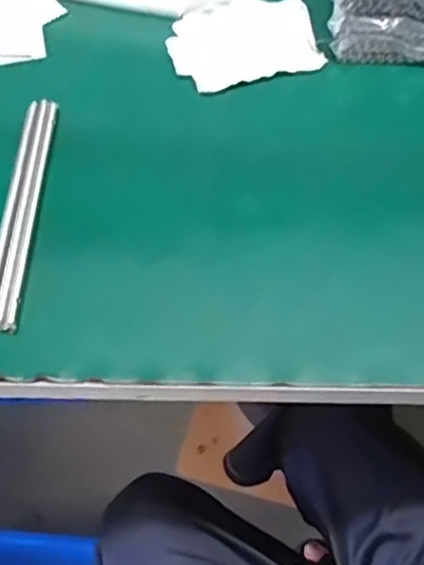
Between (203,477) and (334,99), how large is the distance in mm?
665

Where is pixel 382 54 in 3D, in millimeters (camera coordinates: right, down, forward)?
(146, -187, 592)

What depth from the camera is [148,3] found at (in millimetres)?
660

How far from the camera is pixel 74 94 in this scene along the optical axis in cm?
59.8

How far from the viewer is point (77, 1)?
0.666m

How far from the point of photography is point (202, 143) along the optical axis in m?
0.570

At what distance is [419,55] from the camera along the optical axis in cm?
58.8

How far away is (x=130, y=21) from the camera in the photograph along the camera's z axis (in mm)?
643

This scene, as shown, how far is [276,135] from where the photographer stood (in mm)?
579

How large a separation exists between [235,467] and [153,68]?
19.38 inches

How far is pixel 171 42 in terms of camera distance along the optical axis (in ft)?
2.028

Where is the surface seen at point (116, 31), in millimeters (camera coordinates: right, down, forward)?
(-83, -214, 635)

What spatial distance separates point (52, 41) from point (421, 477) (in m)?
0.503

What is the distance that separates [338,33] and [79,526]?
87.1 cm

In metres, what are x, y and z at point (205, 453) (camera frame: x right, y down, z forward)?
(-0.009, 0.290, 1.060)

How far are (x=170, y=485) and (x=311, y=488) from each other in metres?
0.134

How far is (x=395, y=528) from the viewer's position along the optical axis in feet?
1.685
